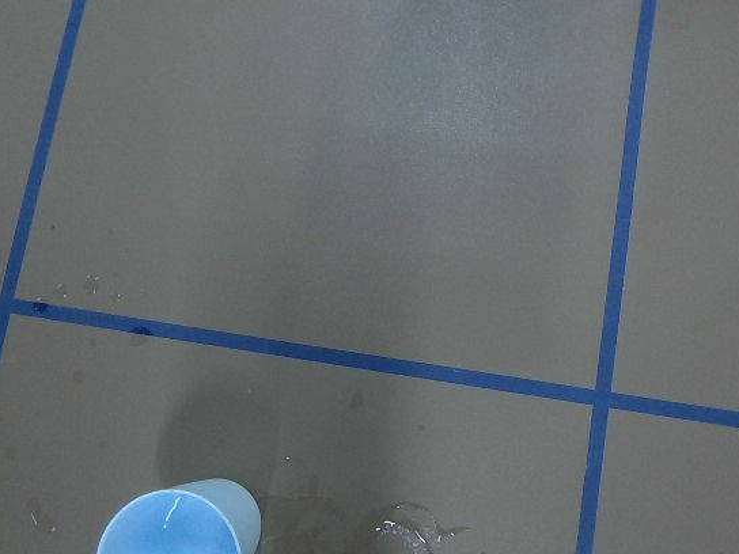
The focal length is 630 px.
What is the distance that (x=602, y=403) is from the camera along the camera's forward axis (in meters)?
0.394

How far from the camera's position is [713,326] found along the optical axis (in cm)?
39.4

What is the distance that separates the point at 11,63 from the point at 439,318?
351mm

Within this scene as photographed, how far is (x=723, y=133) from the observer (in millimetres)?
407

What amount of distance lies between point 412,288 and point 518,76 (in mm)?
162

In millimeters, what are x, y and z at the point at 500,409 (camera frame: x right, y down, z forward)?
(84, 85, 399)

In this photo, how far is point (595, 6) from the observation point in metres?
0.423

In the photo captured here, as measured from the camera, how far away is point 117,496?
411mm

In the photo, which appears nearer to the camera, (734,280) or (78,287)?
(734,280)

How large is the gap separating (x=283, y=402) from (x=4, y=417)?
0.607 feet

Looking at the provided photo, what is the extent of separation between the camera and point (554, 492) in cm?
39.1

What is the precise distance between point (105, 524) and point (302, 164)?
10.51 inches

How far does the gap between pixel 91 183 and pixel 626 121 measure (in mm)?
365

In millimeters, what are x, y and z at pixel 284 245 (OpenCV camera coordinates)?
(-57, -21, 420)

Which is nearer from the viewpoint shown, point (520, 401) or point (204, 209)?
point (520, 401)

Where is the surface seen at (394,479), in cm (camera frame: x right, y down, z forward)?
(1.6, 12.9, 39.9)

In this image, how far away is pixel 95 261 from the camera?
1.406ft

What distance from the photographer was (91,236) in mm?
430

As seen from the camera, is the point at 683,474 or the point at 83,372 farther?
the point at 83,372

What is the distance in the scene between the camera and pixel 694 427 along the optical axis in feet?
1.274

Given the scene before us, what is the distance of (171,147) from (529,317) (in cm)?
26.7
